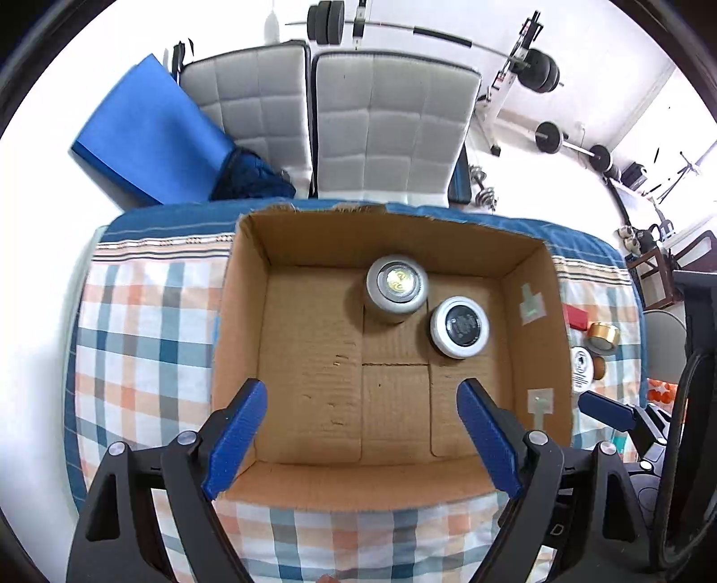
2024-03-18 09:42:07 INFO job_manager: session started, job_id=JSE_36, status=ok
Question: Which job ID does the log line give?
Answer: The job ID is JSE_36.

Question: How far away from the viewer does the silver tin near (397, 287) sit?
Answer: 28.7 centimetres

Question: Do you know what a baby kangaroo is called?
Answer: A joey

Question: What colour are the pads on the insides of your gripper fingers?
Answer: The pads on my gripper fingers are blue.

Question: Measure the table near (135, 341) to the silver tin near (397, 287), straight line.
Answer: 36.2 centimetres

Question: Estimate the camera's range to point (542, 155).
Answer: 160.2 centimetres

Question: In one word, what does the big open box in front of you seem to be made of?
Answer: Cardboard

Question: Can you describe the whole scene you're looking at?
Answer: I'm looking down at an open box with two round containers in it, resting on a checked cloth. Behind it are two padded chair backs, with barbells and other gym equipment further back on the right. A few small items sit on the cloth to the right of the box.

